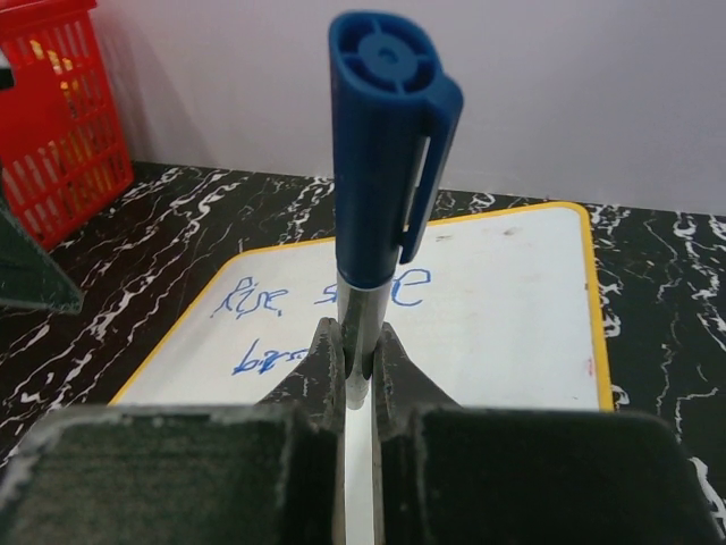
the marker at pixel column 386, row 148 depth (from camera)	5.1cm
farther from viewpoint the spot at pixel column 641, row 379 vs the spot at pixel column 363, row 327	The spot at pixel column 641, row 379
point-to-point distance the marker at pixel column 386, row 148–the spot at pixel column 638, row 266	46.9cm
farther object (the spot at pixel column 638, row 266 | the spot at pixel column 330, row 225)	The spot at pixel column 330, row 225
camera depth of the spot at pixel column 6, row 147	43.9cm
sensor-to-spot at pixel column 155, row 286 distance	46.0cm
